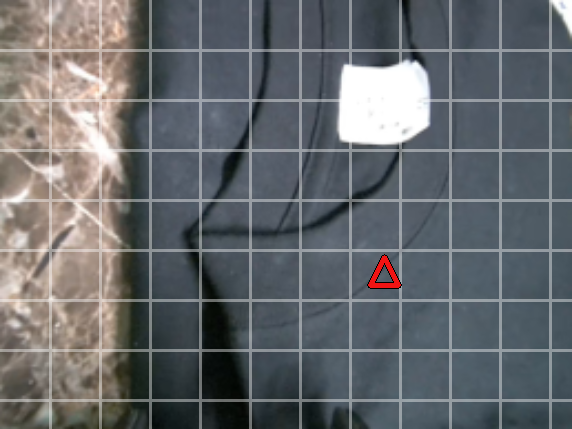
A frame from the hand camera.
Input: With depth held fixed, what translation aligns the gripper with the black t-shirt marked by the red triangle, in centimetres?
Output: right by 5.0 cm, then up by 3.0 cm
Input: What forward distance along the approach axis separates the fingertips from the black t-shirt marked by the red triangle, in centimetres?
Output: approximately 3.2 cm
